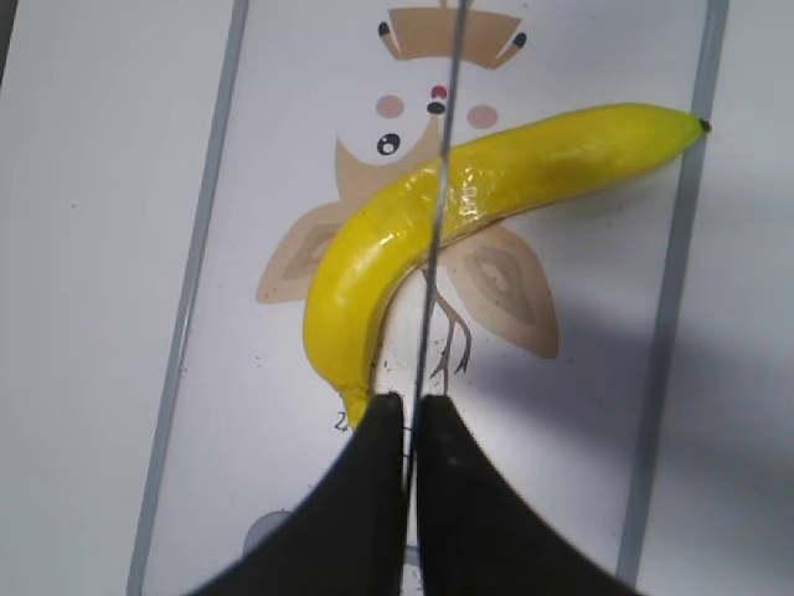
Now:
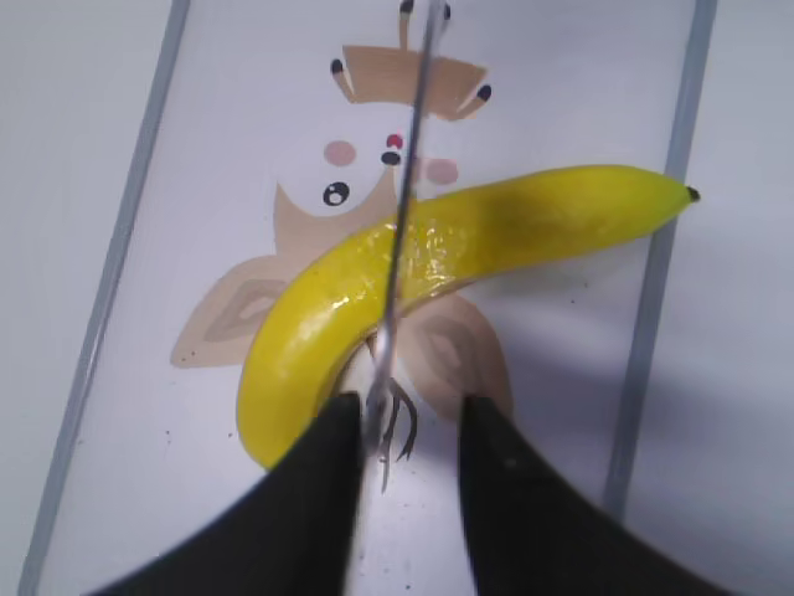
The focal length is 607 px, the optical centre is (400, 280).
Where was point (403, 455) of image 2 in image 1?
[460, 368]
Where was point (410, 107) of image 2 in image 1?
[450, 60]
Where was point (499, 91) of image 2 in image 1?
[532, 37]
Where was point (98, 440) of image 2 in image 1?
[200, 367]
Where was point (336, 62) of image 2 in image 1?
[383, 25]
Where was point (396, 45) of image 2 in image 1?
[436, 4]
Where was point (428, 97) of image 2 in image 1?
[466, 51]
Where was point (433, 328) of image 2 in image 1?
[481, 257]
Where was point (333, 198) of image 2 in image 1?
[386, 148]
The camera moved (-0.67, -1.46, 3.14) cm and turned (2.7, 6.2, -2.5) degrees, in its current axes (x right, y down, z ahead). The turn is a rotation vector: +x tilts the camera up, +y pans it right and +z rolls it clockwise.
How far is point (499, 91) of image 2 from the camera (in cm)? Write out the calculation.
In image 1: (532, 37)
Lens distortion: small
Without the rotation = (532, 37) rotated by (-2.7, -6.2, 2.5) degrees = (472, 78)
Disparity in x = 472 - 499 = -27 px
Pixels from centre = 472 - 400 = 72 px
Depth = (focal length * move right - pixels from centre * move ahead) / disparity = (607 * (-0.67) - 72 * 3.14) / (-27) = (-406.69 - 226.08) / (-27) = -632.77 / (-27) = 23.4 cm
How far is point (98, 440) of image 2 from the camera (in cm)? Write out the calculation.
In image 1: (200, 367)
Lens distortion: small
Without the rotation = (200, 367) rotated by (-2.7, -6.2, 2.5) degrees = (118, 390)
Disparity in y = 390 - 440 = -50 px
Pixels from centre = 390 - 280 = 110 px
Depth = (focal length * move down - pixels from centre * move ahead) / disparity = (607 * (-1.46) - 110 * 3.14) / (-50) = (-886.22 - 345.4) / (-50) = -1231.62 / (-50) = 24.6 cm
